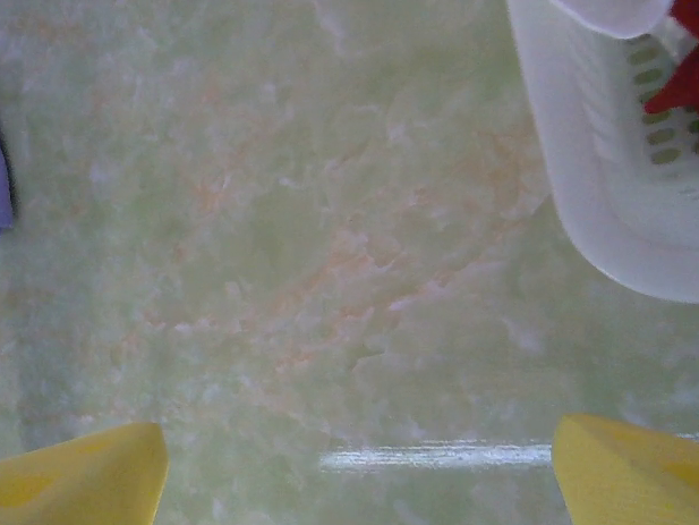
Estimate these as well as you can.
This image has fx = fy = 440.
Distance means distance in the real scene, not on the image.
- the spot at <312, 375> to the spot at <674, 191> dist: 22.8 centimetres
- range the spot at <536, 366> to the spot at <482, 492>: 8.4 centimetres
- further back: the white basket or the spot at <649, 345>: the spot at <649, 345>
